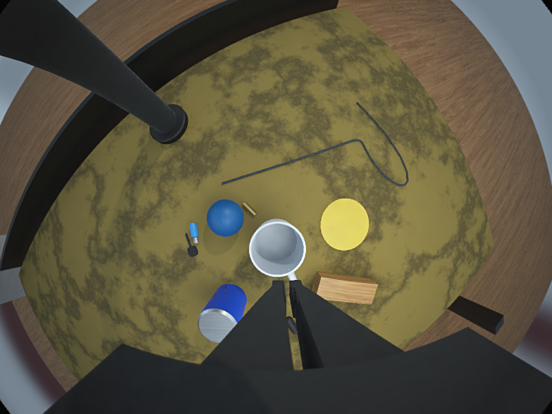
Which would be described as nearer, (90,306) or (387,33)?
(90,306)

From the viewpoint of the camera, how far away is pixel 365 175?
1.322ft

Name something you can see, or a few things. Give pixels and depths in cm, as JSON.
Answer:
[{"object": "mug", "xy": [277, 248], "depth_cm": 39.4}, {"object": "plug", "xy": [194, 232], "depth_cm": 38.0}, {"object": "can", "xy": [222, 312], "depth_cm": 27.5}, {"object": "block", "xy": [344, 287], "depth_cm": 35.8}, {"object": "ball", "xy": [225, 218], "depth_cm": 33.1}, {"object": "coaster", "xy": [344, 224], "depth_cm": 39.7}]

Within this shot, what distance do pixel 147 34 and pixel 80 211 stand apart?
6.355 ft

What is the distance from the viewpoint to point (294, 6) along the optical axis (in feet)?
1.290

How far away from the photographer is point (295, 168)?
0.401 meters

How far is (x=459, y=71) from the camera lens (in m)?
1.265

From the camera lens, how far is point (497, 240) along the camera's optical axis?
1.242 meters

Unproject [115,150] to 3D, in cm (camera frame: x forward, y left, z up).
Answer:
(39.5, 39.3, 13.8)

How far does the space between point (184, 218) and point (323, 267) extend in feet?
0.970

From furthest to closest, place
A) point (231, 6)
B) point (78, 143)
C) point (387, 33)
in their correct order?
point (387, 33), point (78, 143), point (231, 6)

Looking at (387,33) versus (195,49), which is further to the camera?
(387,33)

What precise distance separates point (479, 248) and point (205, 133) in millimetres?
804

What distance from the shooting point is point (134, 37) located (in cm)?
121.3

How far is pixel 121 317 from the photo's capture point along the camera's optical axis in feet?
1.272

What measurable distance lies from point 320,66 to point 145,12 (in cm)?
245.0

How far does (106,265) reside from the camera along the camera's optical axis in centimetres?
39.0

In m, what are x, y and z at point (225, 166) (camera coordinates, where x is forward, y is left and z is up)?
(0.399, 0.100, 0.079)
